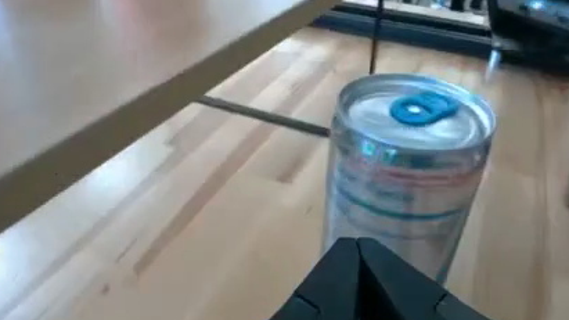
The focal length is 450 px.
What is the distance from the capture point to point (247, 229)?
11.40 inches

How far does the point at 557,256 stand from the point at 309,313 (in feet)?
0.878

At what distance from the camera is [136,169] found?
1.120 feet

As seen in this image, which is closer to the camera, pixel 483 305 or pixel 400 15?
pixel 483 305

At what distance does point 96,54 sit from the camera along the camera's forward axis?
0.143 meters

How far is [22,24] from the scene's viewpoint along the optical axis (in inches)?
6.46

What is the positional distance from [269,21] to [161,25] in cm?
4.0

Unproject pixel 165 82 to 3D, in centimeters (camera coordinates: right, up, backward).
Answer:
(-3.3, 2.2, -12.9)

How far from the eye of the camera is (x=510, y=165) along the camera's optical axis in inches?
13.94

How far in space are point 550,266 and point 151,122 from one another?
25.4cm

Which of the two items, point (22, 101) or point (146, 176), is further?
point (146, 176)

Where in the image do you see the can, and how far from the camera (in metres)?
[411, 178], 0.128 metres

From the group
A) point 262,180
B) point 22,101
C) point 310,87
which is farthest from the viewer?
point 310,87

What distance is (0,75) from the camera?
128mm

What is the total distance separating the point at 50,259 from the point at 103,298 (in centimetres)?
4.8

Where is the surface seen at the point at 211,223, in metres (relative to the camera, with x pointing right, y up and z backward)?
(-0.047, -0.042, -0.294)

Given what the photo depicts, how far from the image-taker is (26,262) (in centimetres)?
26.5

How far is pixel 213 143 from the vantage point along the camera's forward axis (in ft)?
1.224
